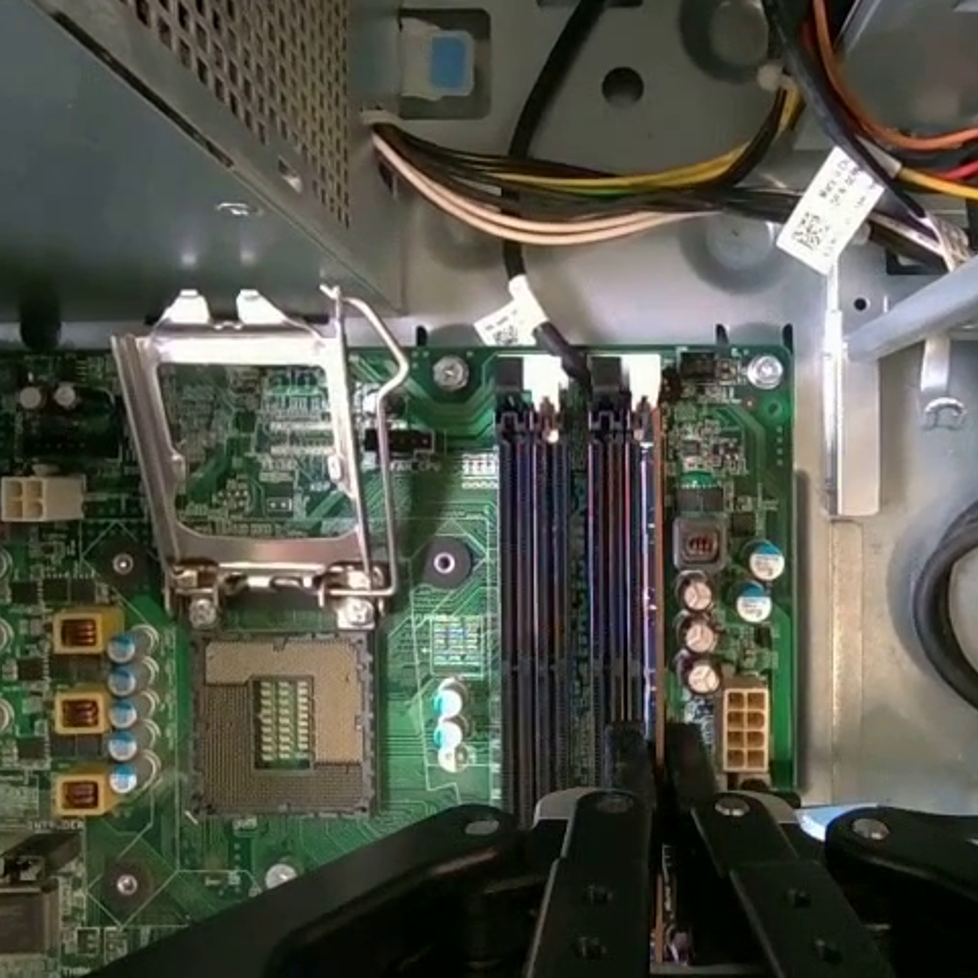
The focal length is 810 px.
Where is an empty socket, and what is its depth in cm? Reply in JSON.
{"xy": [284, 722], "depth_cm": 18.4}
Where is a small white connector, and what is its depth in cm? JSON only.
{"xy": [742, 722], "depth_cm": 17.5}
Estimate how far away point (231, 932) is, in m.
0.08
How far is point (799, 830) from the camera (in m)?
0.11
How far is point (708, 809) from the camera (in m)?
0.12
